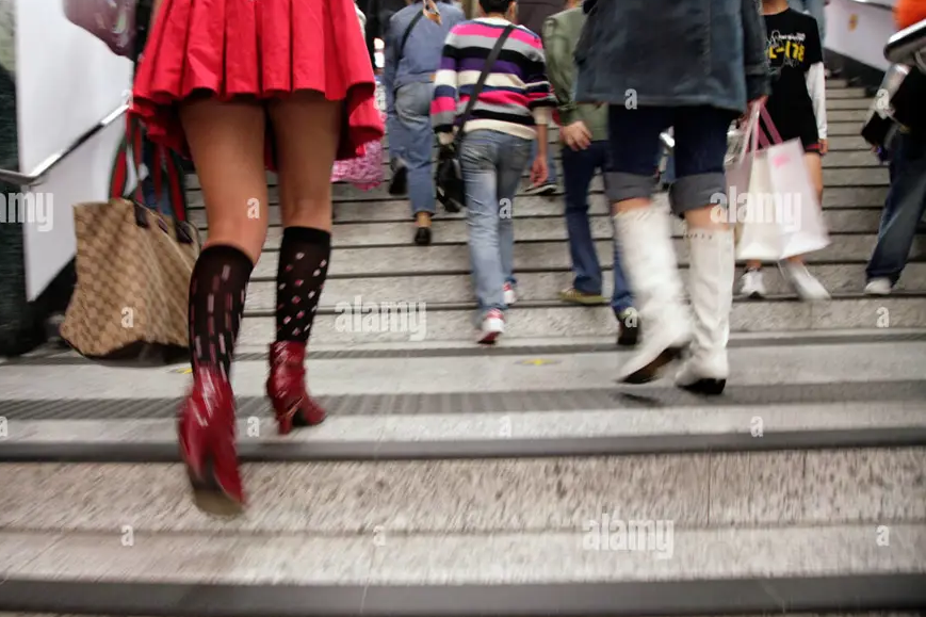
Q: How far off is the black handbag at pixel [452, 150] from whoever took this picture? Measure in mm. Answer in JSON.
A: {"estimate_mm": 3784}
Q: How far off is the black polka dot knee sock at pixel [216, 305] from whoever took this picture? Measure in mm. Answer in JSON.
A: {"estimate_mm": 1714}
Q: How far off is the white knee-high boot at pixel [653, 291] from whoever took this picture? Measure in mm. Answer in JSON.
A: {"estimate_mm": 2215}
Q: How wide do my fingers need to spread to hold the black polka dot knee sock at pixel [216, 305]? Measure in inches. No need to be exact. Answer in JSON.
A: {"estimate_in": 4}
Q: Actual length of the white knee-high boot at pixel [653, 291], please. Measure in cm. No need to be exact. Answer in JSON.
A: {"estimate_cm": 38}
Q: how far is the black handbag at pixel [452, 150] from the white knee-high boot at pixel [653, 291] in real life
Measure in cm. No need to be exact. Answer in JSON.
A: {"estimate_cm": 173}
